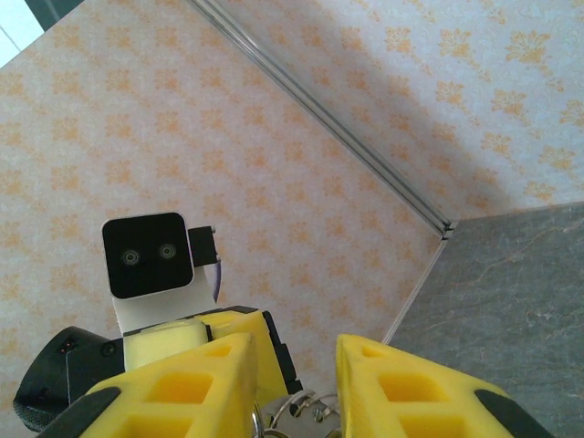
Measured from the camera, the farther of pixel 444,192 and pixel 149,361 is pixel 444,192.
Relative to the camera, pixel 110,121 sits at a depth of 71 cm.
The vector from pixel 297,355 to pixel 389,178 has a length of 47 cm.
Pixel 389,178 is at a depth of 88 cm.
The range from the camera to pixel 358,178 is 87 cm.
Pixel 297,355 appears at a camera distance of 78 cm.
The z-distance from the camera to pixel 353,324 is 83 cm.
